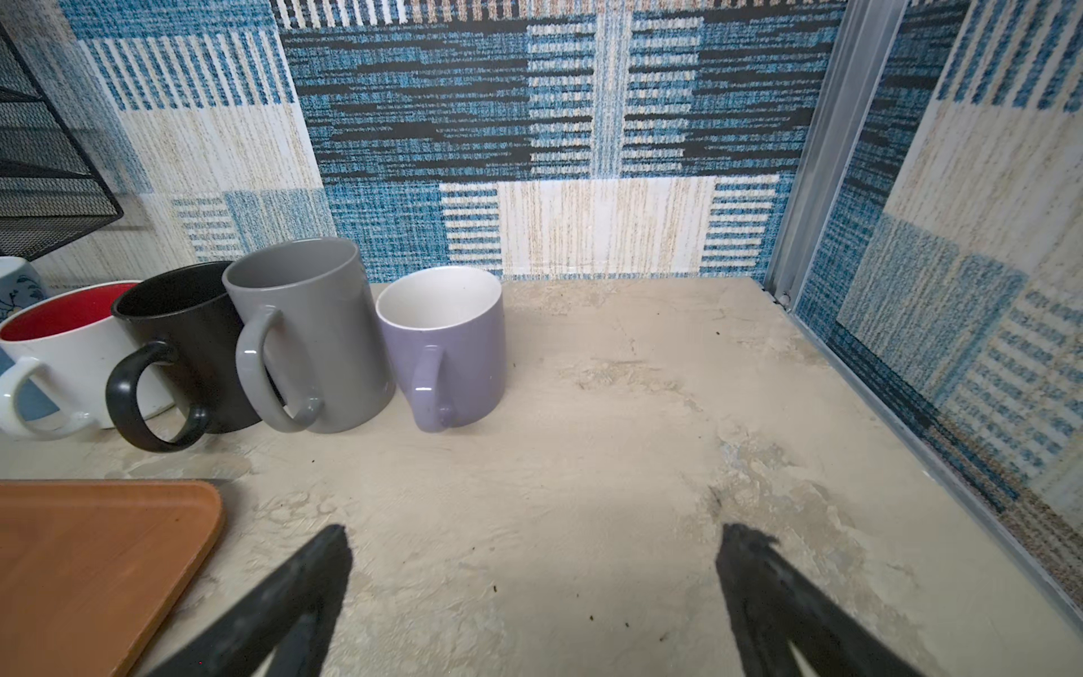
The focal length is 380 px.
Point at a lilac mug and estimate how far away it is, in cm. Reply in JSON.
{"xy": [449, 346], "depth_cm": 23.8}
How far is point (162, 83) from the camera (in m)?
0.411
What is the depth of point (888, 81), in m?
0.344
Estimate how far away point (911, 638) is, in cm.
17.4
